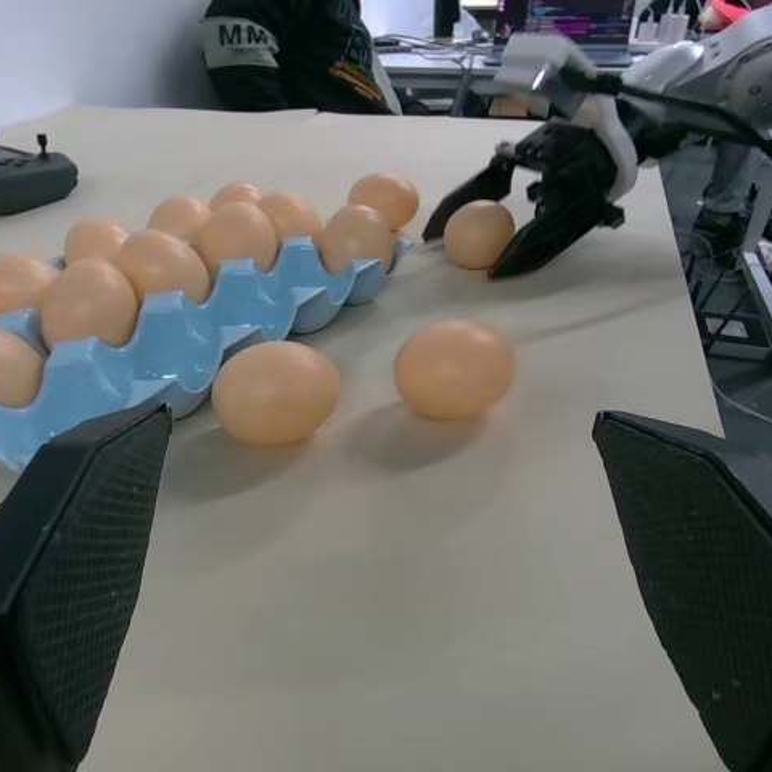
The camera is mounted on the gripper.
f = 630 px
I need the width of the loose egg at column 476, row 237.
=> approx. 3.6 cm
Of the loose egg at column 476, row 237 and the egg carton at column 171, row 330, which sits deeper in the scene?
=> the loose egg
